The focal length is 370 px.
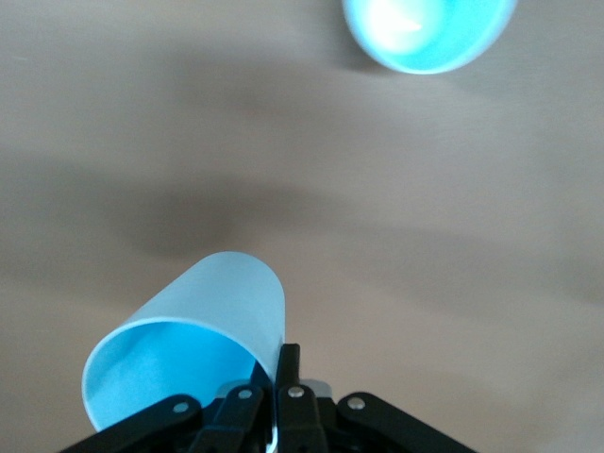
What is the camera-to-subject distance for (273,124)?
0.286 m

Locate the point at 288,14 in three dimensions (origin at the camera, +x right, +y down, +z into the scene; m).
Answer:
(-0.011, -0.150, 0.255)

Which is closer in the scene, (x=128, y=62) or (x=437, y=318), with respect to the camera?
(x=128, y=62)

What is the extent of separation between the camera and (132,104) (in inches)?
11.38

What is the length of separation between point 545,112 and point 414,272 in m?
0.157

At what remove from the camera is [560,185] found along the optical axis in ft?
0.927

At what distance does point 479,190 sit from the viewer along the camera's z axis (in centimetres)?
29.0

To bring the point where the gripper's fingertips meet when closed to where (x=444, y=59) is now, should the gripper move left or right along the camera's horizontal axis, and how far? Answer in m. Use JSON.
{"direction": "right", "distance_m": 0.088}

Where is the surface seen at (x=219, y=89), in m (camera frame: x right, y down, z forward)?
(-0.065, -0.106, 0.278)

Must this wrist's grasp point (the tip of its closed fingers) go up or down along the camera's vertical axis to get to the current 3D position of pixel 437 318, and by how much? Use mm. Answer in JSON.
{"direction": "down", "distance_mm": 25}

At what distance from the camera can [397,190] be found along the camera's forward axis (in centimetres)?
29.6

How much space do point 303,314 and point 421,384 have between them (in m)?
0.145

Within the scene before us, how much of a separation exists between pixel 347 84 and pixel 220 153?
11.4 cm

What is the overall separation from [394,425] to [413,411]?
0.336 metres

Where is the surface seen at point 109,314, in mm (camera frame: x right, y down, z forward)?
(-202, 90, 375)

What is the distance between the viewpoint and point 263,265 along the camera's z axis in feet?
0.614

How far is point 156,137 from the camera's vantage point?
11.72 inches

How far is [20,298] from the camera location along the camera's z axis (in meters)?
0.379

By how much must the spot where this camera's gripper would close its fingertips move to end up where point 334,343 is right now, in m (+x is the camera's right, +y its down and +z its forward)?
(0.041, 0.055, 0.198)

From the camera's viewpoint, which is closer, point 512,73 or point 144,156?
point 512,73

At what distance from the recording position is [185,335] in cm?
20.2

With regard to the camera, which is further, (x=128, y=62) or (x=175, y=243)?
(x=175, y=243)

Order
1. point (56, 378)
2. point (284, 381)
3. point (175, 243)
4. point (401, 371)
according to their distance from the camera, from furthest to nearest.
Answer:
point (56, 378), point (401, 371), point (175, 243), point (284, 381)

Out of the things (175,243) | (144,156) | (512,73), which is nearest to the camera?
(512,73)

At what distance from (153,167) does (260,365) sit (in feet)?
0.756

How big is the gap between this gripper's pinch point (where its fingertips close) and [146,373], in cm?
6.4

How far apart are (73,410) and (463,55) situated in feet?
1.765
